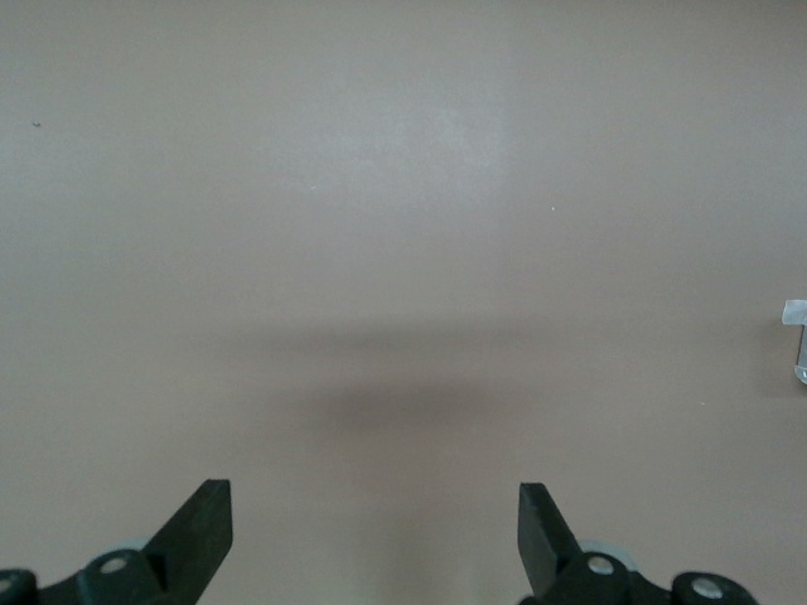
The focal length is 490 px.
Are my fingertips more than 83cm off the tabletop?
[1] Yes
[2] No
[2] No
